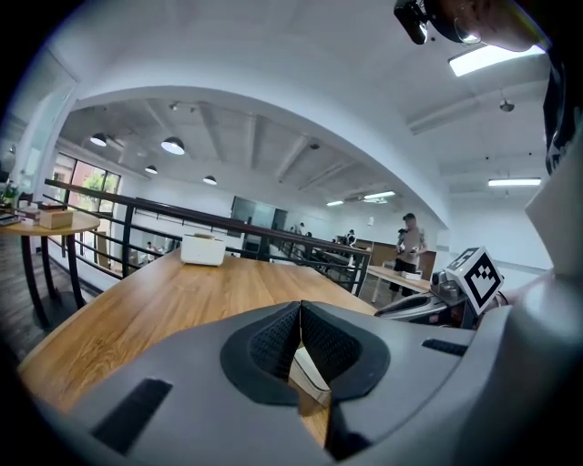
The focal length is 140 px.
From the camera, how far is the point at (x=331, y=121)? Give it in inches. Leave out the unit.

50

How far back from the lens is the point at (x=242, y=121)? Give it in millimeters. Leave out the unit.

3073

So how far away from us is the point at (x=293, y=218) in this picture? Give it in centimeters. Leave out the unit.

629

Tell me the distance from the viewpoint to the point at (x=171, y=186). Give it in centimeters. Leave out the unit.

490

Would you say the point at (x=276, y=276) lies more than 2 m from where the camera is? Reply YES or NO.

NO

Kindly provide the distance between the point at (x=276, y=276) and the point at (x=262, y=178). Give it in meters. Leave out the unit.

6.31

